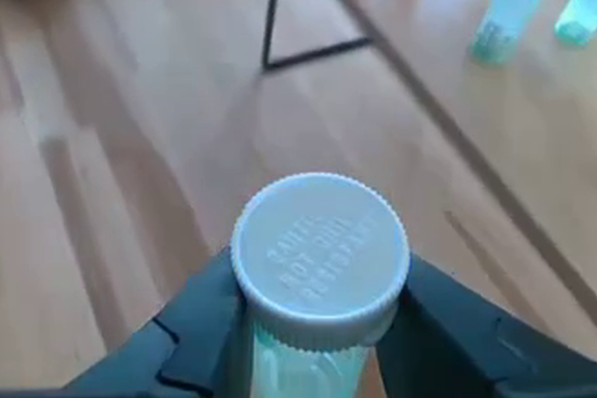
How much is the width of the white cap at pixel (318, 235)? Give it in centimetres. 2.7
